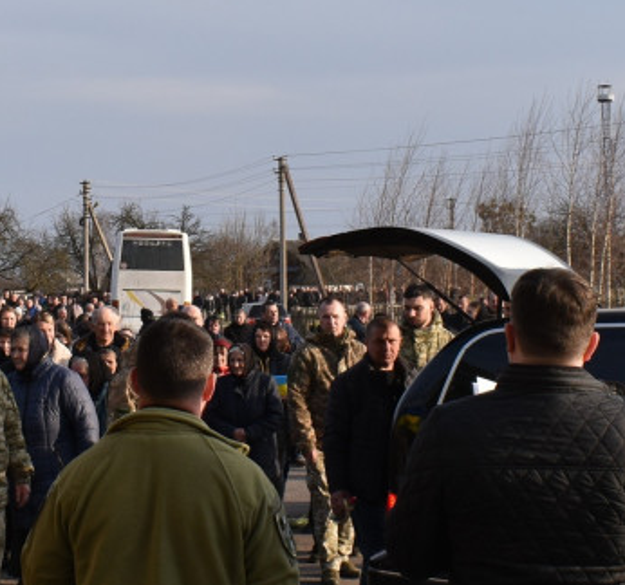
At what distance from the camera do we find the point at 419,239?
29.4ft

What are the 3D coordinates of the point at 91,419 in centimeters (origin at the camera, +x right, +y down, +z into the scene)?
(-140, 80, 953)

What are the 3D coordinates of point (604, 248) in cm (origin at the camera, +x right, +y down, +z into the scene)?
(600, -94, 3137)

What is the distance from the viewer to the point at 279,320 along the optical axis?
1835cm

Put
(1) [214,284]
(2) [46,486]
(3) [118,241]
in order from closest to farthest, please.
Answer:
(2) [46,486]
(3) [118,241]
(1) [214,284]

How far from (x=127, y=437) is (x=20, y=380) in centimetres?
665

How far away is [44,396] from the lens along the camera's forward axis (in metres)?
9.52

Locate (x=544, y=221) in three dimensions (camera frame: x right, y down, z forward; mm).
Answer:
(5729, -1787, 37485)

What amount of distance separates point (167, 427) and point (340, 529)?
7233 millimetres

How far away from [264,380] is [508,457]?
7.53 metres

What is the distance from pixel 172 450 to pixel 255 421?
24.3 ft

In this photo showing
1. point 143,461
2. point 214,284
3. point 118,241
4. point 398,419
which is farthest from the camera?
point 214,284

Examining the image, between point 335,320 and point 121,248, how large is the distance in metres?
28.2

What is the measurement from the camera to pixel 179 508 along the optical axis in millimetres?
3552

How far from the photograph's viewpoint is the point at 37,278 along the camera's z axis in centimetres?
6941

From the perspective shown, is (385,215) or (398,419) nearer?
(398,419)

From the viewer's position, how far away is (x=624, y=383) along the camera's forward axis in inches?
269

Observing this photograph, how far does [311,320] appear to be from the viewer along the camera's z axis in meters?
31.7

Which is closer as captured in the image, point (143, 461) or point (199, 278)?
point (143, 461)

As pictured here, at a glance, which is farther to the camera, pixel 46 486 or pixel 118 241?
pixel 118 241

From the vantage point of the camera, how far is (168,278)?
39.3 m

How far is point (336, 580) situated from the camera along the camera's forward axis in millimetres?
10648

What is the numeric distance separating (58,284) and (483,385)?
6439 centimetres
